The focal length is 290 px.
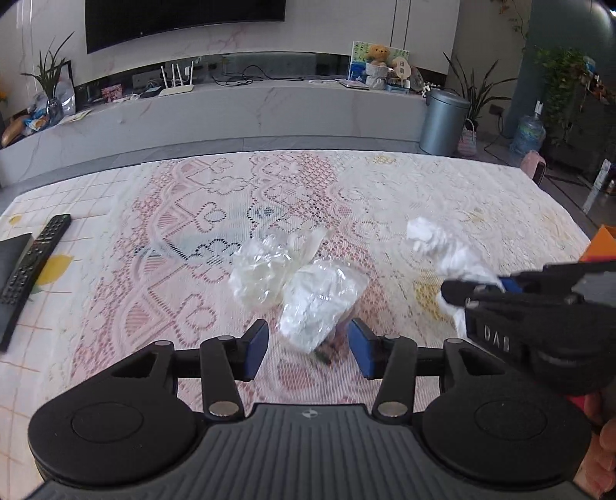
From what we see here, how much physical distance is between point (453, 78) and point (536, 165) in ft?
2.75

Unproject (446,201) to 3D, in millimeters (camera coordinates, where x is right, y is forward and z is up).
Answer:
(201, 383, 84)

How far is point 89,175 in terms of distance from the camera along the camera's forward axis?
1.269 feet

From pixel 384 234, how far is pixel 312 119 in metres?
1.37

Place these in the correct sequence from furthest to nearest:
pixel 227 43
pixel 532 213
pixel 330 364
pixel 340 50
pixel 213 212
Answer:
pixel 340 50 > pixel 227 43 > pixel 532 213 > pixel 213 212 > pixel 330 364

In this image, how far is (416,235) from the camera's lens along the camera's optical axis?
0.17 meters

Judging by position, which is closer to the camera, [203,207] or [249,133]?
[203,207]

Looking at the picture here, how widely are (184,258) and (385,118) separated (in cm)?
160.4

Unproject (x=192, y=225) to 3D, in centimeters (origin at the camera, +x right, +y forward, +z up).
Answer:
(-13.1, 30.1, 3.7)

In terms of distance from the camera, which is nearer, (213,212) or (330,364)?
(330,364)

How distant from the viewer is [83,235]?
0.912ft

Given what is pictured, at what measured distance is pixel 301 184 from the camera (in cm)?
37.6

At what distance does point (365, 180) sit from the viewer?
1.307ft

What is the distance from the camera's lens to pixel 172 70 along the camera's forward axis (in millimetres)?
1253

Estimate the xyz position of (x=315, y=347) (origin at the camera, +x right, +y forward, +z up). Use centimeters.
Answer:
(0.4, 18.2, -5.8)

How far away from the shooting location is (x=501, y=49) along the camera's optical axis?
136.5cm

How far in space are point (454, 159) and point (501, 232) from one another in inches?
9.54

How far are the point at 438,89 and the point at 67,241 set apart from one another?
203.6cm

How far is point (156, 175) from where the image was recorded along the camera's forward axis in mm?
383

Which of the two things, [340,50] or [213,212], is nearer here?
[213,212]

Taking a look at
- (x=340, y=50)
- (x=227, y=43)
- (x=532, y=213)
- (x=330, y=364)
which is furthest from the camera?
(x=340, y=50)

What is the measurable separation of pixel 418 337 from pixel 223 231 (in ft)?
0.72

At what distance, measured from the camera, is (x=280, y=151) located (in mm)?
448
